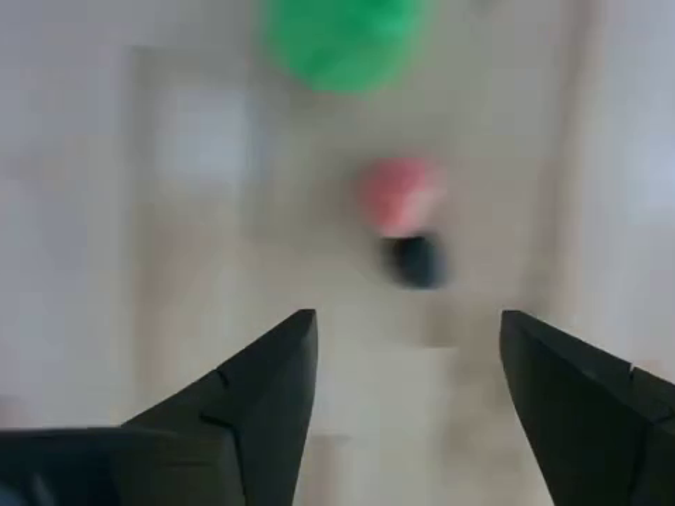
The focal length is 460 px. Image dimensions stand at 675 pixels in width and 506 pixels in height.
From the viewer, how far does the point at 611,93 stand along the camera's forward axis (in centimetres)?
19.3

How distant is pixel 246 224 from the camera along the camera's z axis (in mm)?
196

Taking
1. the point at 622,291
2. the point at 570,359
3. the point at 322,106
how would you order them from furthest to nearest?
the point at 622,291 → the point at 322,106 → the point at 570,359

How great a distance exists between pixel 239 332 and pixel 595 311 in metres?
0.17

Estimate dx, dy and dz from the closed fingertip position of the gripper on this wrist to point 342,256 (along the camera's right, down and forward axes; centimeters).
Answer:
(-1.8, -1.7, 9.6)

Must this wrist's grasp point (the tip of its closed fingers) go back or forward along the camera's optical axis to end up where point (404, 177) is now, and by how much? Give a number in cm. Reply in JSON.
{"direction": "forward", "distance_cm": 5.3}

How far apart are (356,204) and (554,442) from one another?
0.13m

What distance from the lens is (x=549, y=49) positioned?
0.610 feet

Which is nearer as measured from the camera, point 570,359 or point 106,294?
point 570,359

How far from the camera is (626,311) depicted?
0.22 metres

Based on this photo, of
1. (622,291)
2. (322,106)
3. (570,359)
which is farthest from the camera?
(622,291)

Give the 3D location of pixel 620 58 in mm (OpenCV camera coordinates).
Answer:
(125, -86, 189)

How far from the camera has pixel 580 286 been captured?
0.22 meters

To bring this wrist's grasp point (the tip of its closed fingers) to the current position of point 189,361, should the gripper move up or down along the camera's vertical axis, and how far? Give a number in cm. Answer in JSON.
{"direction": "down", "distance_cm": 2.9}

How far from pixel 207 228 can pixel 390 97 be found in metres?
0.09

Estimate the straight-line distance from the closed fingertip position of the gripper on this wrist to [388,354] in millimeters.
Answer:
113

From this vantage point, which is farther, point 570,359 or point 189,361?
point 189,361

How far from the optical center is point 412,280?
200 mm

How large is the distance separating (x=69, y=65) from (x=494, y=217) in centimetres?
18.0

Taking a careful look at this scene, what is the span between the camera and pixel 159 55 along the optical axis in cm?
17.7

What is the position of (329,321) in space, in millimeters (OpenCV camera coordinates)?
(-3, 31, 209)

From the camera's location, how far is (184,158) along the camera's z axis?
18.8cm

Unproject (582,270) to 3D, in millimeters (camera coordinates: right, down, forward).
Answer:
(121, 9, 215)

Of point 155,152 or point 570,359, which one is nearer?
point 570,359

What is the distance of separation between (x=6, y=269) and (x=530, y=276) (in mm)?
227

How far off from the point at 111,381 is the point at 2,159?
0.325ft

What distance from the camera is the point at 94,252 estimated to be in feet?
0.64
